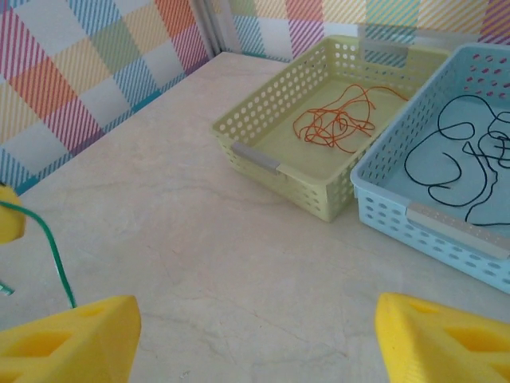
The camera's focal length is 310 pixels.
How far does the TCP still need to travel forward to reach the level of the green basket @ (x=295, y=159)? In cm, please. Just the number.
37.7
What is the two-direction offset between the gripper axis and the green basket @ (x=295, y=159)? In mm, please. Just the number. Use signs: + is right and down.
63, 92
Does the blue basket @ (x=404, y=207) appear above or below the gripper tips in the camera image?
Above.
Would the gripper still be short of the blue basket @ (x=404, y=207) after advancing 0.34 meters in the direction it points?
No.
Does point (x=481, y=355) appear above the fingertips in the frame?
No.
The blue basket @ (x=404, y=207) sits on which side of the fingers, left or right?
right
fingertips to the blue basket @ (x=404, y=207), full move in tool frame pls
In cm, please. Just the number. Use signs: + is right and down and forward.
13.4, 6.2, 17.6
